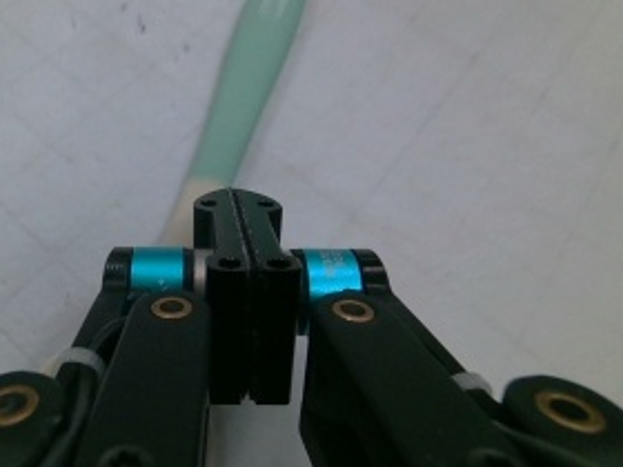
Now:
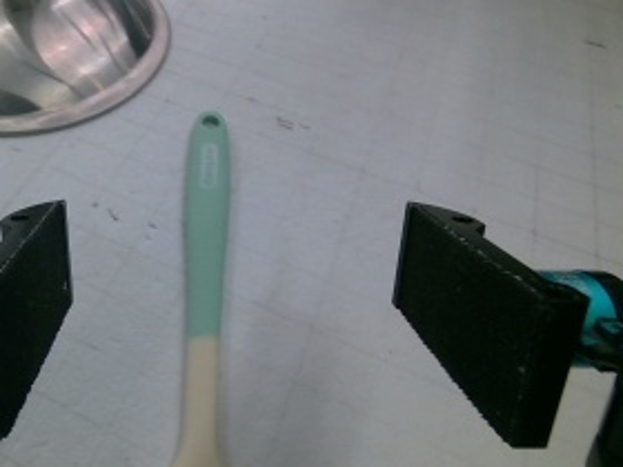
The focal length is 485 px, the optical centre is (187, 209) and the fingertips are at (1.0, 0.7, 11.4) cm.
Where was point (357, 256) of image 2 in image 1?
[437, 152]
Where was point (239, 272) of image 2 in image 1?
[277, 126]
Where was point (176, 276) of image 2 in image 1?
[198, 110]
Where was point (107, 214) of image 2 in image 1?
[136, 21]
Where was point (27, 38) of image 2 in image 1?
out of view
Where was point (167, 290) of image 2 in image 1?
[182, 122]
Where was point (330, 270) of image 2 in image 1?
[397, 157]
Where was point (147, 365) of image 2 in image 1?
[128, 198]
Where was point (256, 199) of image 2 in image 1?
[326, 54]
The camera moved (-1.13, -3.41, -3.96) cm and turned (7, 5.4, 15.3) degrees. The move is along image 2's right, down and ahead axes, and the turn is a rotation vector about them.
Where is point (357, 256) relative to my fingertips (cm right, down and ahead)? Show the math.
Match in image 1: (437, 152)
Lens distortion: small
Corrected for the turn = (437, 152) rotated by (-7, -5.4, -15.3) degrees = (364, 157)
Shift in y = 157 - 256 = -99 px
Pixels from centre = 157 - 209 = -52 px
Depth = (focal length * move down - pixels from centre * move ahead) / shift = (485 * (-3.41) - (-52) * (-3.96)) / (-99) = (-1653.85 - 205.92) / (-99) = -1859.77 / (-99) = 18.8 cm
Right of the camera = (x - centre x) * depth / focal length = (357 - 187) * 18.8 / 485 = 6.6 cm
Down from the camera = (y - centre y) * depth / focal length = (256 - 209) * 18.8 / 485 = 1.8 cm
From the fingertips = (right, down, depth) - fingertips = (6.6, 1.8, 18.8) - (1.0, 0.7, 11.4) = (5.6, 1.1, 7.4) cm
Between the fingers? no
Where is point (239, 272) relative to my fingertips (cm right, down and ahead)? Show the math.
Match in image 1: (277, 126)
Lens distortion: small
Corrected for the turn = (277, 126) rotated by (-7, -5.4, -15.3) degrees = (213, 172)
Shift in y = 172 - 272 = -100 px
Pixels from centre = 172 - 209 = -37 px
Depth = (focal length * move down - pixels from centre * move ahead) / shift = (485 * (-3.41) - (-37) * (-3.96)) / (-100) = (-1653.85 - 146.52) / (-100) = -1800.37 / (-100) = 18.0 cm
Right of the camera = (x - centre x) * depth / focal length = (239 - 187) * 18.0 / 485 = 1.9 cm
Down from the camera = (y - centre y) * depth / focal length = (272 - 209) * 18.0 / 485 = 2.3 cm
From the fingertips = (right, down, depth) - fingertips = (1.9, 2.3, 18.0) - (1.0, 0.7, 11.4) = (0.9, 1.6, 6.6) cm
Between the fingers? no
